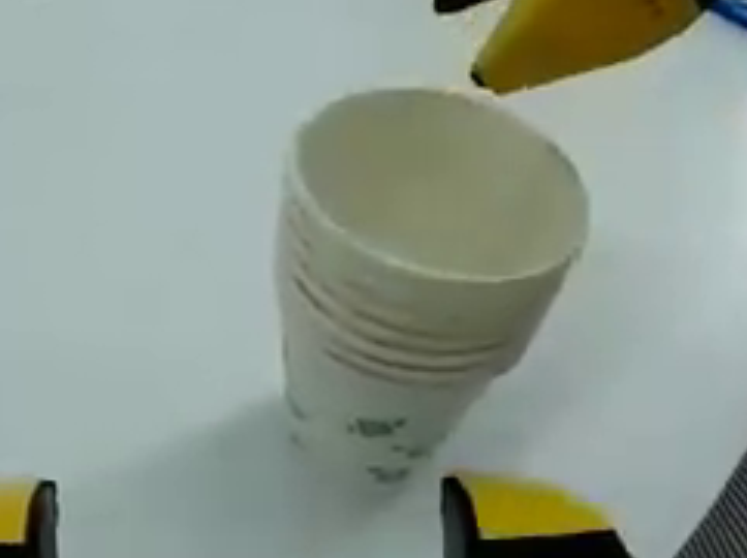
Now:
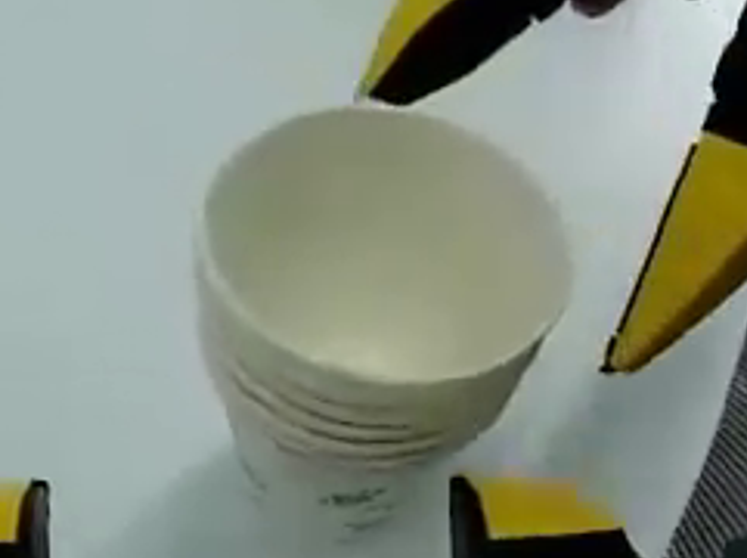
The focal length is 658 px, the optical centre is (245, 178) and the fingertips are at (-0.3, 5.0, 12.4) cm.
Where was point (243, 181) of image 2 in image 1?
[336, 127]
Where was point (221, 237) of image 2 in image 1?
[310, 161]
